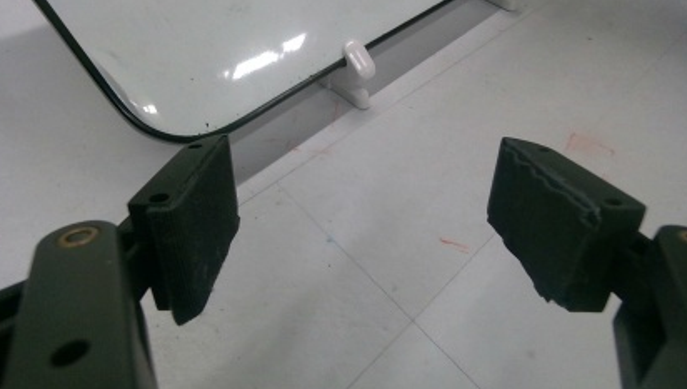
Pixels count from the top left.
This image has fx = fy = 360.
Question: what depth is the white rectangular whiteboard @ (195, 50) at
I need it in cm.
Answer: approx. 15.8 centimeters

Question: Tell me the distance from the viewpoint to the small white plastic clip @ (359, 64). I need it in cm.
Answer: approx. 19.2 centimeters

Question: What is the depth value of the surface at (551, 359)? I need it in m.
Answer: approx. 0.143 meters

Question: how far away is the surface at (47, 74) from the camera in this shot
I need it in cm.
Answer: approx. 22.6 centimeters

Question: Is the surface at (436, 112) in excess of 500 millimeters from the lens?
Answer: no

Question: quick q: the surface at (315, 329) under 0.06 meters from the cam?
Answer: no

